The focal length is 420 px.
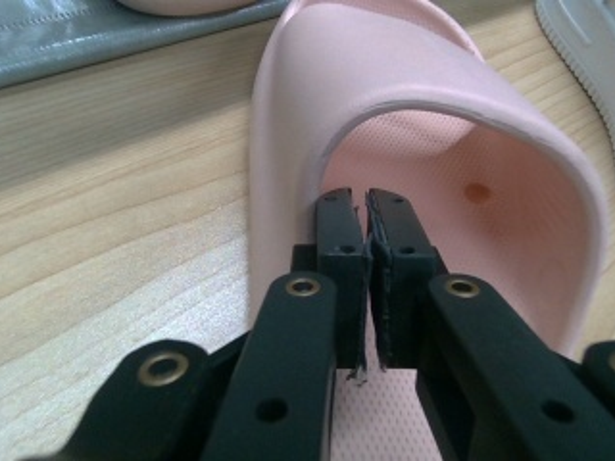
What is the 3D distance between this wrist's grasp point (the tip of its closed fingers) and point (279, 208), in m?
0.024

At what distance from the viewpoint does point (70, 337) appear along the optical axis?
0.423 feet

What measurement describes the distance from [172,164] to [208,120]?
0.027 m

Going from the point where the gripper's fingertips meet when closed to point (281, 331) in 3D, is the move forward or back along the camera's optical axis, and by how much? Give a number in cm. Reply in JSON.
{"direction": "back", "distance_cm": 4.2}

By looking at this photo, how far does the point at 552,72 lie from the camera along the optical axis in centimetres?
23.8

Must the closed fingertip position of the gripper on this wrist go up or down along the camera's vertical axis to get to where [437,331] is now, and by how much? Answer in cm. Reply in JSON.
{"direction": "down", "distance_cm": 2.1}

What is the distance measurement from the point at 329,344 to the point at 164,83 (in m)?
0.157

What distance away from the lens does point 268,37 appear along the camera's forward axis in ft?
0.674

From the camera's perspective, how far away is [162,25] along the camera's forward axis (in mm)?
185

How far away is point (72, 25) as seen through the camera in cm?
18.0

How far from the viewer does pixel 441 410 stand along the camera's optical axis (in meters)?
0.069

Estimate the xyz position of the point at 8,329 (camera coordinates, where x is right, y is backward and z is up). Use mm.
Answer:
(-88, -127, -29)

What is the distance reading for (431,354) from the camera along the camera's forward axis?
0.074m

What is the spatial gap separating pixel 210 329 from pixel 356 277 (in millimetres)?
72

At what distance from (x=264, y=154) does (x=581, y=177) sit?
0.095 m

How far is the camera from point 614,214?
0.194 m

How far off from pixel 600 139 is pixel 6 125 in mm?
277

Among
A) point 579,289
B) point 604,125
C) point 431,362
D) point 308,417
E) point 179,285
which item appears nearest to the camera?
point 308,417

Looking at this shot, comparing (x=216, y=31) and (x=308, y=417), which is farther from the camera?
(x=216, y=31)

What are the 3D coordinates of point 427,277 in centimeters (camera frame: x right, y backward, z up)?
(2.3, -8.0, -0.9)

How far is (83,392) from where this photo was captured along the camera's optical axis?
123 millimetres

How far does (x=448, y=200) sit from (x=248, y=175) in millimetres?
79

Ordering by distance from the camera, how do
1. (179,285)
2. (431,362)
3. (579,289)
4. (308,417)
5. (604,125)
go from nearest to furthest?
(308,417)
(431,362)
(579,289)
(179,285)
(604,125)

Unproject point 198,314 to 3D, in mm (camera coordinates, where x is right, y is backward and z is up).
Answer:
(-35, -138, -27)

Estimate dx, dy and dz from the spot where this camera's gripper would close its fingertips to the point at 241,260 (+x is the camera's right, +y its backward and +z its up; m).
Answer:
(-0.034, -0.042, -0.015)

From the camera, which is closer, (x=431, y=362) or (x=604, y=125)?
(x=431, y=362)

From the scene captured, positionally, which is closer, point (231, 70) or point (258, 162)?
point (258, 162)
